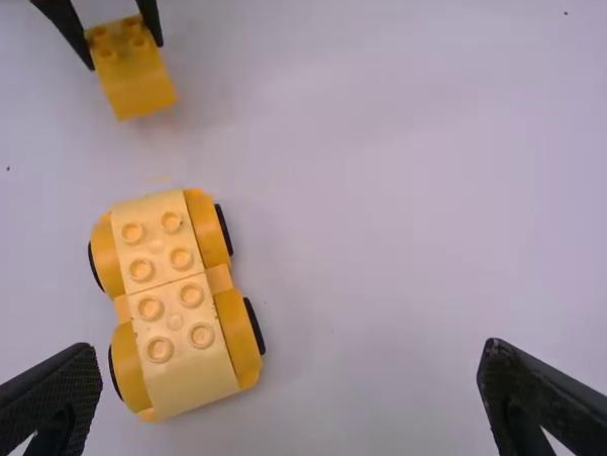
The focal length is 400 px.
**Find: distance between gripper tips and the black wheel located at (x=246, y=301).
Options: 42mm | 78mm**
78mm

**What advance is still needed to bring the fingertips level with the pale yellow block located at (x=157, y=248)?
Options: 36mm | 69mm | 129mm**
69mm

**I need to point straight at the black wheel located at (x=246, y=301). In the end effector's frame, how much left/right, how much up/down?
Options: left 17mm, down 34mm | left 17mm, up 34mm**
left 17mm, down 34mm

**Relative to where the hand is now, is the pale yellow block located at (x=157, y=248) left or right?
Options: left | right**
left

